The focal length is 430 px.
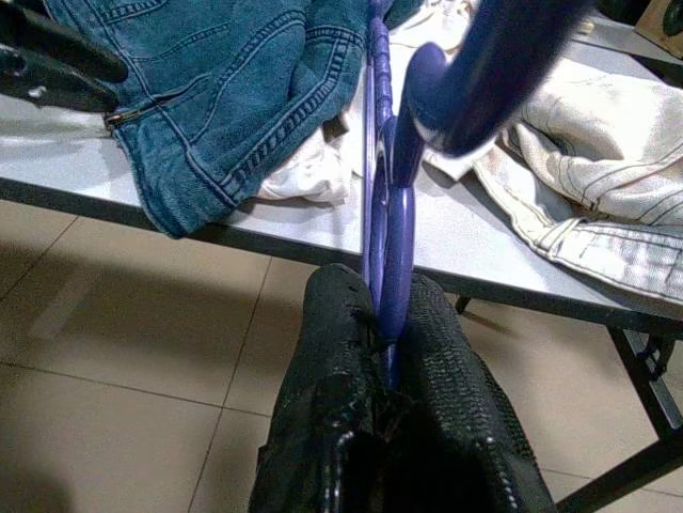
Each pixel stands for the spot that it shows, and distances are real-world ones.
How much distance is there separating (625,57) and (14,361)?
121.7 cm

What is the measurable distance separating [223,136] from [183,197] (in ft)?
0.129

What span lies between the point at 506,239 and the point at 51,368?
35.92 inches

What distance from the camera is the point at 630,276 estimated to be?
0.238 meters

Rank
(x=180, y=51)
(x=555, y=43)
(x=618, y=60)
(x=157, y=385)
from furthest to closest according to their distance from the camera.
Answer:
1. (x=157, y=385)
2. (x=618, y=60)
3. (x=180, y=51)
4. (x=555, y=43)

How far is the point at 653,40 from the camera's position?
83.4 centimetres

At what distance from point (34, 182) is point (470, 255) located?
234mm

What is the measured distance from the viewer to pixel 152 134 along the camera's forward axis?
248 millimetres

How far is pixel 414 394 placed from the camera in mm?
60

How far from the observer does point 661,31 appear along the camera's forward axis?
826mm

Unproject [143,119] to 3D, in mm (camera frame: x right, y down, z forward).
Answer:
(-121, -82, 260)

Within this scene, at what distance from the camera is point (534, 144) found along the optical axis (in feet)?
1.038

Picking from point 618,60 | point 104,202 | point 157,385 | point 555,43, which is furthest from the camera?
point 157,385

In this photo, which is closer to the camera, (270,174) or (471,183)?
(270,174)

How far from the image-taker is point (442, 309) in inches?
2.91

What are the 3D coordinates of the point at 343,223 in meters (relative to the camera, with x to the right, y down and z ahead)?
(0.000, -0.017, 0.246)

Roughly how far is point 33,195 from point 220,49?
0.140 meters

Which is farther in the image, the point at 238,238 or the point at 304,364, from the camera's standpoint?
the point at 238,238

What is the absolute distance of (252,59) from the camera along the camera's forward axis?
0.823ft

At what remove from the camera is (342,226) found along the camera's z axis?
244 mm

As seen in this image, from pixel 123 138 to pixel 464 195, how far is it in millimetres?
215

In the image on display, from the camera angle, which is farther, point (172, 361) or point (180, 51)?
point (172, 361)

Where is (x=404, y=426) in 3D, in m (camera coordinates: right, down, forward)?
(0.008, 0.023, 0.058)
